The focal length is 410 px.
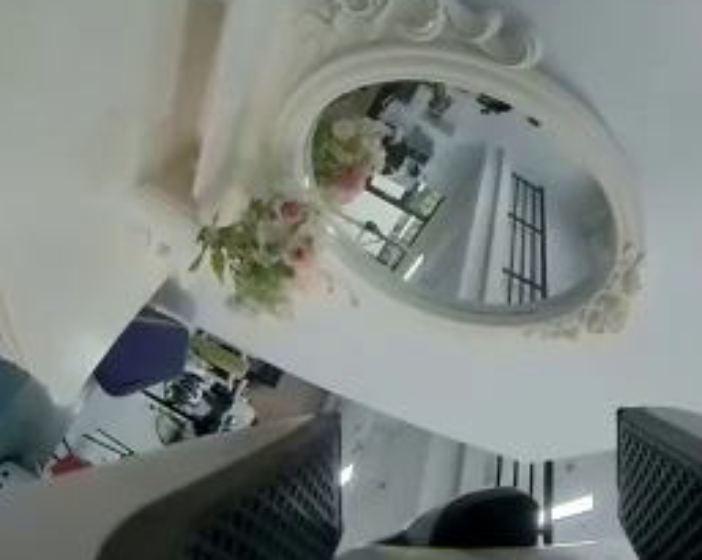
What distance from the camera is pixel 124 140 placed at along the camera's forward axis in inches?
21.00

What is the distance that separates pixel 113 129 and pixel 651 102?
2.372ft

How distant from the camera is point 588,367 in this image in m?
0.877

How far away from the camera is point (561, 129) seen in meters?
0.467

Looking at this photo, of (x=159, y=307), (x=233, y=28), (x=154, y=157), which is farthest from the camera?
(x=159, y=307)

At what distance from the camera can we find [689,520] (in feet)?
0.179

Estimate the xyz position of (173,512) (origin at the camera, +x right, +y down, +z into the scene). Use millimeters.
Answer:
(-26, 33, 57)

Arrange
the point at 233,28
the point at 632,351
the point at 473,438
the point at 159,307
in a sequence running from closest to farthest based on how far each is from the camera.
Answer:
the point at 233,28
the point at 632,351
the point at 159,307
the point at 473,438

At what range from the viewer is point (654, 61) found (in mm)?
399

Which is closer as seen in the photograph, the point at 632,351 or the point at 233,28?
the point at 233,28

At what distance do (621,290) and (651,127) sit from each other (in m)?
0.283

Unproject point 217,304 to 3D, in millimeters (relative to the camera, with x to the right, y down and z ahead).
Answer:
(-366, 70, 1170)

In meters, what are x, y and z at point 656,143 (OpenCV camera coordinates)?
(0.442, -0.197, 0.472)

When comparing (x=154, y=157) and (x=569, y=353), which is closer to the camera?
(x=154, y=157)

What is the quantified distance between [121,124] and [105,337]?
1.434 feet

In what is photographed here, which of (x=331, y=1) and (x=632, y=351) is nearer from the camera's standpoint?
(x=331, y=1)

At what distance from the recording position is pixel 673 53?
1.247 feet

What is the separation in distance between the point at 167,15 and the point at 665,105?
2.200 feet

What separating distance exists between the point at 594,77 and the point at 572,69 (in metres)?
0.034

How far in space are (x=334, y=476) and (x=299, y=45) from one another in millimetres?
579

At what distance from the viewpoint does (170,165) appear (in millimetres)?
661

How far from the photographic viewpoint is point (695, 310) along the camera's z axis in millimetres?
651

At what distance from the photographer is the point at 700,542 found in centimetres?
5.1
